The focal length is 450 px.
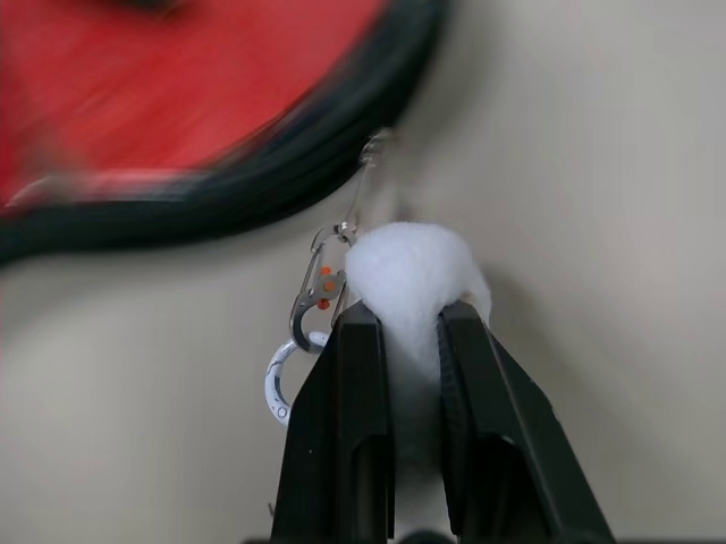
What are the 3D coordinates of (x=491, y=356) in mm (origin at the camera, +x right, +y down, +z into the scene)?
(20, 13, 67)

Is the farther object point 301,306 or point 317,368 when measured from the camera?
point 301,306

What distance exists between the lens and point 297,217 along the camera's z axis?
12.4 centimetres

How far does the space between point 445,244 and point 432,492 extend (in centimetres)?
4.4

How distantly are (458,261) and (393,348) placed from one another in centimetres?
2.2

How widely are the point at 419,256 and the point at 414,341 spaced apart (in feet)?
0.054

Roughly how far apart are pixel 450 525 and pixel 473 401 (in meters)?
0.024

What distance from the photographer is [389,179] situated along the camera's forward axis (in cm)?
12.6

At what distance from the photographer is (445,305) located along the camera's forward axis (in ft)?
0.257

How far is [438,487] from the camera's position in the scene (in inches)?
2.90

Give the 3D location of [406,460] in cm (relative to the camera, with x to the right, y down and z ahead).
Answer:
(0.8, 3.1, 7.2)

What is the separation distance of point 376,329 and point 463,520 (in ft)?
0.101

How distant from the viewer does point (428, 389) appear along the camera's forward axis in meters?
0.073

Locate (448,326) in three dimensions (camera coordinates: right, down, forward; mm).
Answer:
(15, 9, 72)

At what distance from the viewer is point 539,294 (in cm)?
12.1

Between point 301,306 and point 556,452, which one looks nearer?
point 556,452

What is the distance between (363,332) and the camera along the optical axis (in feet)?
0.237

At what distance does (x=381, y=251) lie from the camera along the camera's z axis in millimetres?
85

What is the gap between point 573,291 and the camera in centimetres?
12.1
